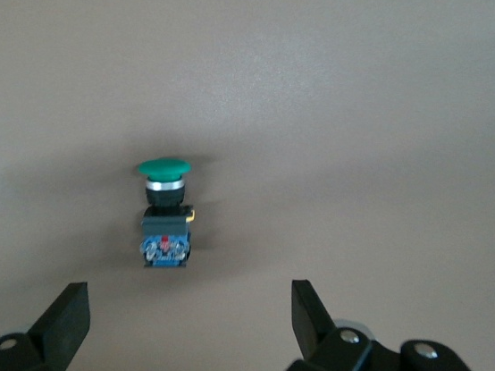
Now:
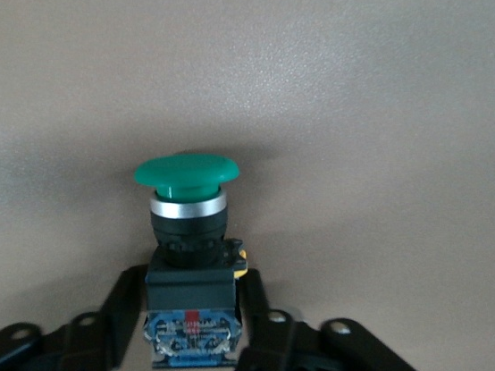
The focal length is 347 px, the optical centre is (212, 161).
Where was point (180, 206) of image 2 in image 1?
[160, 184]
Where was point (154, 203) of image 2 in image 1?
[148, 182]
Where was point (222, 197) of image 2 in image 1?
[182, 180]
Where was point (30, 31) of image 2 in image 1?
[78, 89]
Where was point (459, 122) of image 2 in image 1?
[313, 143]
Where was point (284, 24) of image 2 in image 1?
[218, 89]
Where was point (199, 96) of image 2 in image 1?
[172, 127]
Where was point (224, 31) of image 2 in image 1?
[186, 92]
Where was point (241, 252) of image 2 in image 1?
[192, 210]
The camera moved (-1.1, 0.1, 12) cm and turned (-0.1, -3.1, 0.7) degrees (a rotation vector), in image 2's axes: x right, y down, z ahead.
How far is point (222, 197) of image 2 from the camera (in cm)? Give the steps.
Match in image 1: (182, 180)
Lens distortion: small
Corrected for the turn = (182, 180) rotated by (0.1, 3.1, -0.7) degrees = (201, 180)
Disparity in x = 201 - 222 = -21 px
Pixels from centre = 201 - 212 = -11 px
Depth = (focal length · move right - pixels from centre · move ahead) / disparity = (347 · (-1.1) - (-11) · 12) / (-21) = (-381.7 - (-132)) / (-21) = -249.7 / (-21) = 11.9 cm
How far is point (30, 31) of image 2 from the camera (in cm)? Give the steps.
Match in image 1: (78, 89)
Lens distortion: small
Corrected for the turn = (78, 89) rotated by (0.1, 3.1, -0.7) degrees = (98, 91)
Disparity in x = 98 - 30 = 68 px
Pixels from centre = 98 - 212 = -114 px
Depth = (focal length · move right - pixels from centre · move ahead) / disparity = (347 · (-1.1) - (-114) · 12) / 68 = (-381.7 - (-1368)) / 68 = 986.3 / 68 = 14.5 cm
